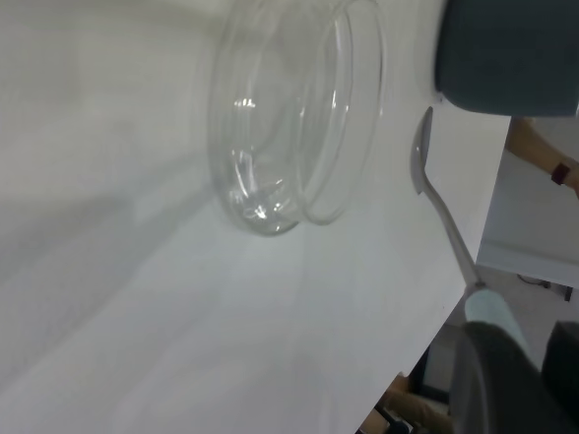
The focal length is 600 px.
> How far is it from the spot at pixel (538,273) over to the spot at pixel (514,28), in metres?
about 1.444 m
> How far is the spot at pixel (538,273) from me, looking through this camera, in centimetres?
about 166.8 cm
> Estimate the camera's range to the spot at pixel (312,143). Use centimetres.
about 24.7 cm
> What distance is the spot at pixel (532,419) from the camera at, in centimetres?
about 8.9 cm
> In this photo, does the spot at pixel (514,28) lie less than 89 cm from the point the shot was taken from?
yep
